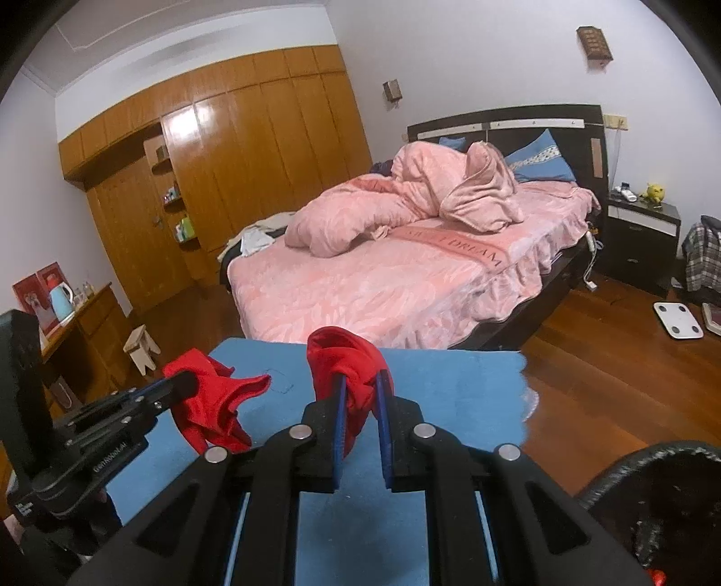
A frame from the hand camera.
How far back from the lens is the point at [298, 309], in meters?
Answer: 0.716 m
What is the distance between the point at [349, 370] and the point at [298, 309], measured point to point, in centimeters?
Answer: 61.5 cm
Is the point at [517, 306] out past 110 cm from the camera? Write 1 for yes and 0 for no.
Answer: 0
